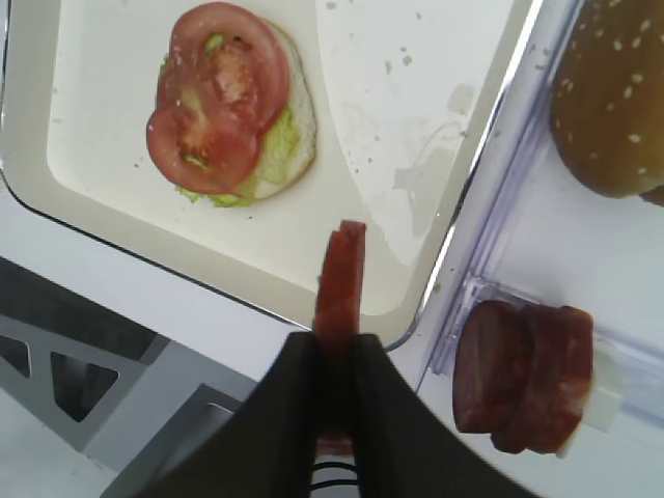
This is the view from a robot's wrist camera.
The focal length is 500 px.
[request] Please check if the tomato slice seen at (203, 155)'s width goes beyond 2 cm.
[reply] Yes.
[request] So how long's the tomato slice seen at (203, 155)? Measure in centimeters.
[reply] Approx. 5.6 cm.
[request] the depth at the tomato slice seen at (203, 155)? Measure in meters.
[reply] Approx. 0.249 m.
